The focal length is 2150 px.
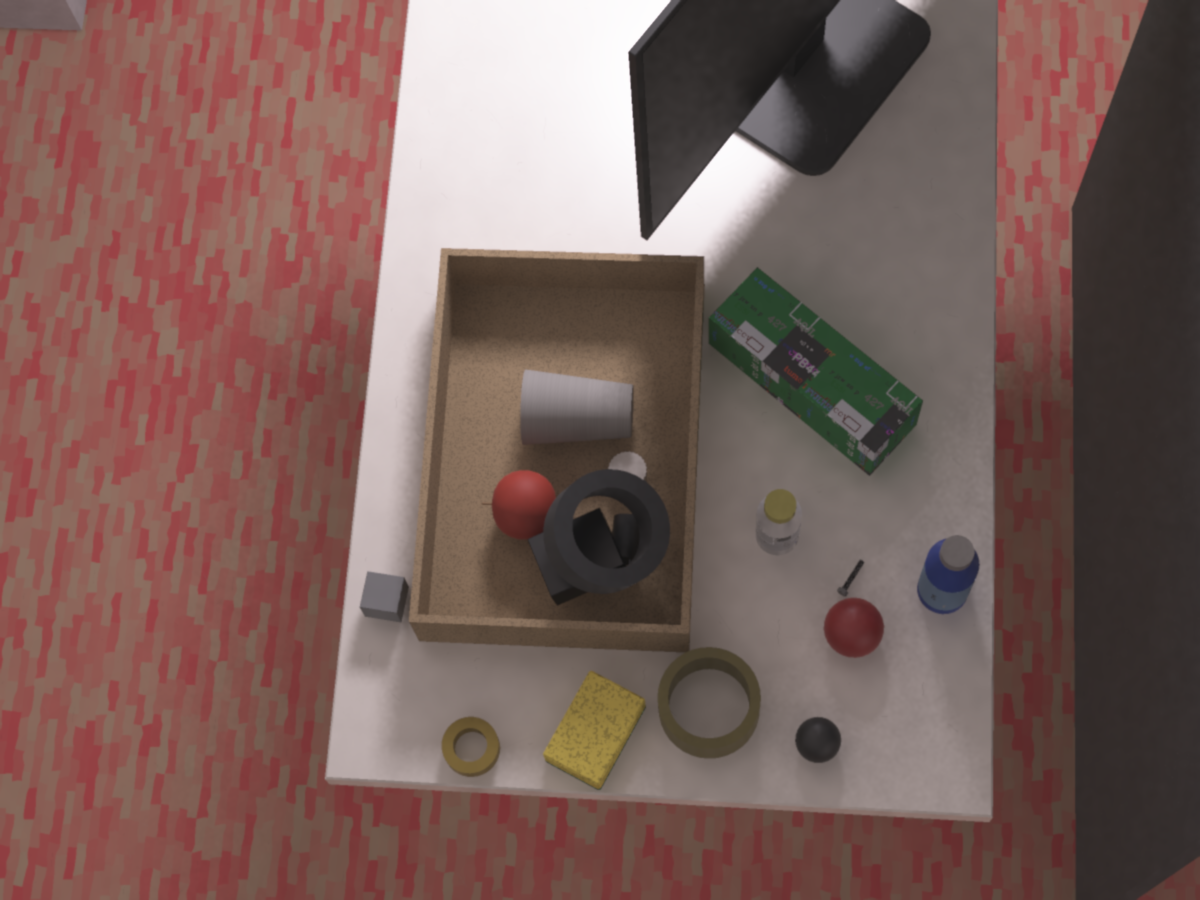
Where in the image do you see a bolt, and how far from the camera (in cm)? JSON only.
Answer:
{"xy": [850, 579], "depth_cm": 206.3}

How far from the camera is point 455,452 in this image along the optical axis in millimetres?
2128

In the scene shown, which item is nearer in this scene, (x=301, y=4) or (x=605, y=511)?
(x=605, y=511)

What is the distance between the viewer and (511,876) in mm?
2691

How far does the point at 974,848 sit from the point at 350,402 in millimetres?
1006

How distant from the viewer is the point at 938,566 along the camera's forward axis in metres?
1.96

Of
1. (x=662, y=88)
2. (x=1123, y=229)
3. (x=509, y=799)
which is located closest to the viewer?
(x=662, y=88)

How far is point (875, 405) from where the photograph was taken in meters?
2.05

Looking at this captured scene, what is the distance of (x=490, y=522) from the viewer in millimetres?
2103

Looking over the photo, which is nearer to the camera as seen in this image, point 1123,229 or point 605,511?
point 605,511

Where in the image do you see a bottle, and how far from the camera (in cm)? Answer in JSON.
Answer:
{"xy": [778, 522], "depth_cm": 200.1}

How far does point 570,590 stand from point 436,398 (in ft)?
0.75

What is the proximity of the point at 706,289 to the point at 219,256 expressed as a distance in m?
1.04

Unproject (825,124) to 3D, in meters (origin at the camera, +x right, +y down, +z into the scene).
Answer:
(0.232, -0.336, 2.219)

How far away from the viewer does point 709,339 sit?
214.3 centimetres

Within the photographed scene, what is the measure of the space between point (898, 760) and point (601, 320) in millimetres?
527

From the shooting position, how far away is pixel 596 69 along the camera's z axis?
2264mm

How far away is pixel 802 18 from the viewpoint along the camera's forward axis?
210.1 cm

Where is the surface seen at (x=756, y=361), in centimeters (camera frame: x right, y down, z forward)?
(15.2, -8.6, 208.7)
